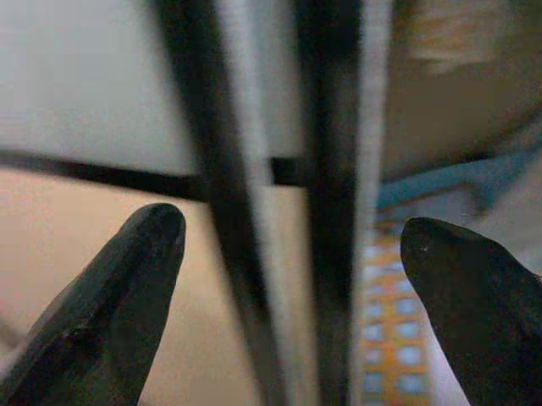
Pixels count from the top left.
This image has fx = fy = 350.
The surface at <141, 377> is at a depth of 71 millimeters.
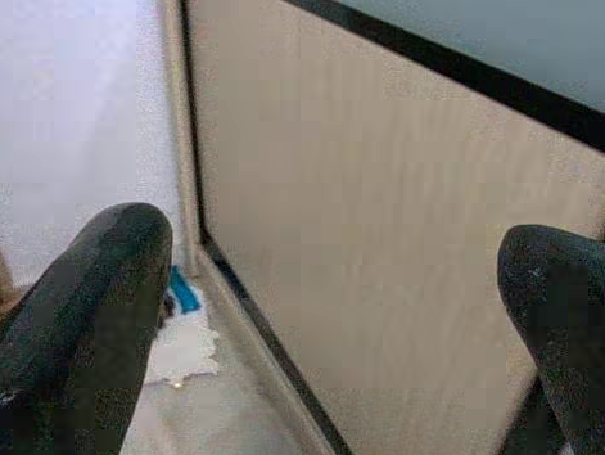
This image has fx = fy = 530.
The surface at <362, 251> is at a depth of 543 millimeters.
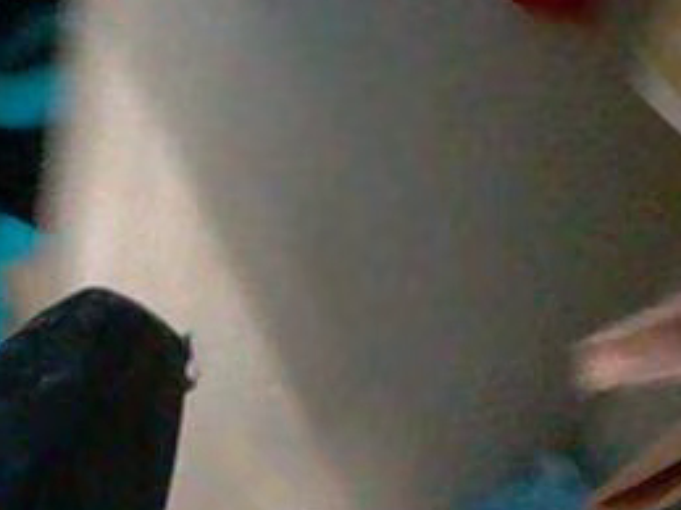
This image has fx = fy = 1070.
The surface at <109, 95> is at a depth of 354 millimeters.
